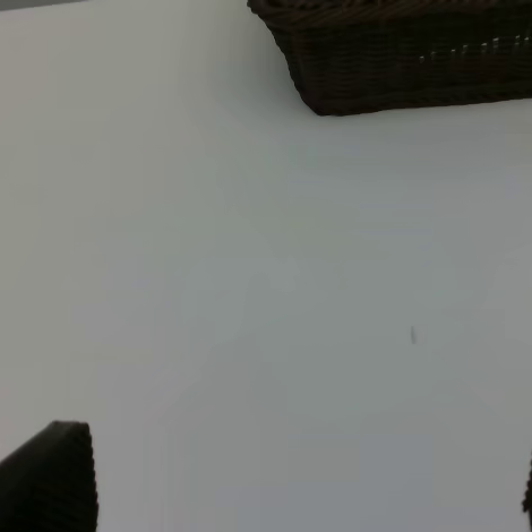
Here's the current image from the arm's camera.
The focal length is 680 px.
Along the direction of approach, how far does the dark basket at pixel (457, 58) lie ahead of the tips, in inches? 14.8 in
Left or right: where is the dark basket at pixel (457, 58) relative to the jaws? Right
